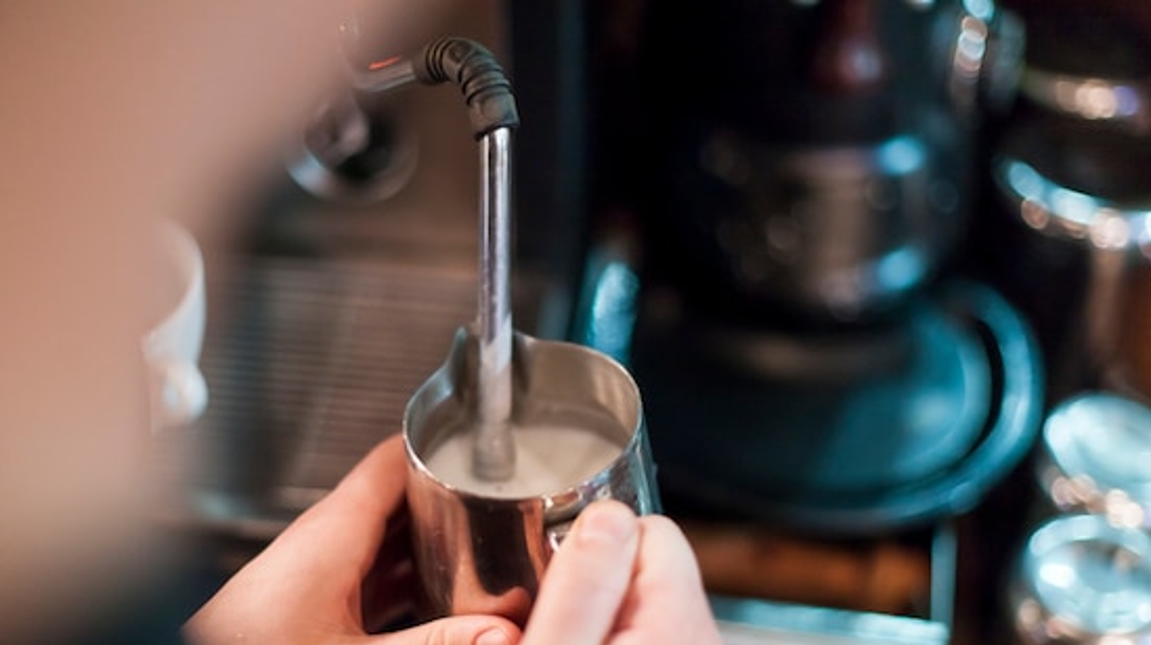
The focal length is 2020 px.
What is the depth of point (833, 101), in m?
0.92
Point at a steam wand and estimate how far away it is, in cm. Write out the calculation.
Location: (491, 227)
Opposite edges: (453, 38), (508, 478)
Size in pixels = √((508 − 453)² + (478 − 38)²) = 443 px
True size ≈ 14.3 cm
Distance = focal length × true size / size in pixels = 2020 × 14.3 / 443 = 65.2 cm
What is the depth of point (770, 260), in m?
0.97
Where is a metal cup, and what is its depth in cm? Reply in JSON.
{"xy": [516, 518], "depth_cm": 64.1}
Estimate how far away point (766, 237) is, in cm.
96.0
